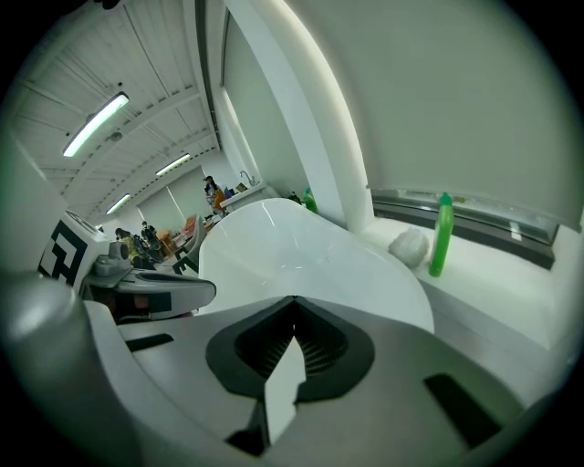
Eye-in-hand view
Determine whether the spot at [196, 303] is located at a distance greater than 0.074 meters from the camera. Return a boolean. true
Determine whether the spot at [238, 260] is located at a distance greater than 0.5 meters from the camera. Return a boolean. true
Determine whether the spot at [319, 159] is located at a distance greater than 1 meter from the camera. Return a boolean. false
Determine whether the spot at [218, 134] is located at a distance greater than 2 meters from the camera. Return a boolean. true
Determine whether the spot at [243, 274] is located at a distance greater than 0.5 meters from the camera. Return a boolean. true
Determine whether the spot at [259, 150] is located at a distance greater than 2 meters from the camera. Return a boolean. false
